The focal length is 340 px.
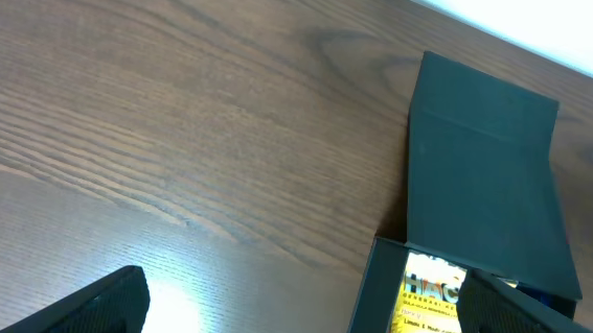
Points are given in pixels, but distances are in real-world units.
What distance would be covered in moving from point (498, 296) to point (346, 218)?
32.5 cm

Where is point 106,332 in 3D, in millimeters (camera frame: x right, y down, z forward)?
(-45, 40, 81)

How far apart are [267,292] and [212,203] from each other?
0.117 meters

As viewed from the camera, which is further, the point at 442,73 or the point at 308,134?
the point at 442,73

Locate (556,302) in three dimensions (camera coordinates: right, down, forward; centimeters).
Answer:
(27.5, 14.4, 35.2)

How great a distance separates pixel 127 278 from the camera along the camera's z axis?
87 mm

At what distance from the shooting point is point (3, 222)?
0.349m

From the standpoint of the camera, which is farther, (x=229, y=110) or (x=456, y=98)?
(x=456, y=98)

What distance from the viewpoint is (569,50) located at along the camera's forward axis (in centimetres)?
44.9

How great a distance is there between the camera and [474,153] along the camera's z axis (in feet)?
1.334

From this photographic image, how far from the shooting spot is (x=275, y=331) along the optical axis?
0.378 m

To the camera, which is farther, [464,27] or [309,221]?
[464,27]

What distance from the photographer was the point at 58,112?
14.32 inches

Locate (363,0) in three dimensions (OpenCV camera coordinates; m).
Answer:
(0.084, -0.208, 0.422)

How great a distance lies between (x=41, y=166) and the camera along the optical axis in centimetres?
35.8

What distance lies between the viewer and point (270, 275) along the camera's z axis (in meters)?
0.382

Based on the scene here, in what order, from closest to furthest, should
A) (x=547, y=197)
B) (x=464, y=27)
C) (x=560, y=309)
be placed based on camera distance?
(x=560, y=309), (x=547, y=197), (x=464, y=27)

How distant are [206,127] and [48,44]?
191 mm

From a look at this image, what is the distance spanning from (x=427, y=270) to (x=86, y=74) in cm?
42.1

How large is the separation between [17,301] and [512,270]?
504 millimetres

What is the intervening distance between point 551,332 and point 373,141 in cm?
35.8

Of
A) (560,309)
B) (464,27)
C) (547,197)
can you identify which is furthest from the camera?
(464,27)

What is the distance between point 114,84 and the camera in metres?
0.374
